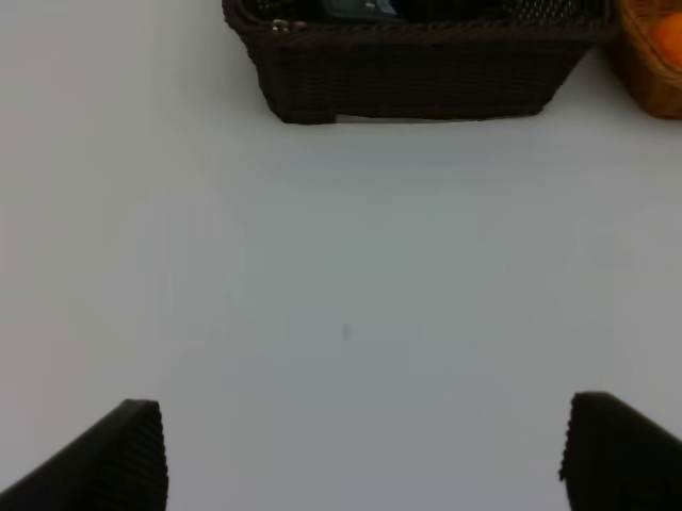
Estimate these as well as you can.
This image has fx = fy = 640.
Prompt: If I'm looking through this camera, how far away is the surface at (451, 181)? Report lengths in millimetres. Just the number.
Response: 488

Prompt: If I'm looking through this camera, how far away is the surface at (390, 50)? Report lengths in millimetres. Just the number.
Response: 444

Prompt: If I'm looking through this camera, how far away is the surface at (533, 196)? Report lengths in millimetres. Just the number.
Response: 485

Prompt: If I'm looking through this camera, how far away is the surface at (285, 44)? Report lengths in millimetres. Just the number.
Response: 427

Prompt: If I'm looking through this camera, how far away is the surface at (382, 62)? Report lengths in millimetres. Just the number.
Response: 453

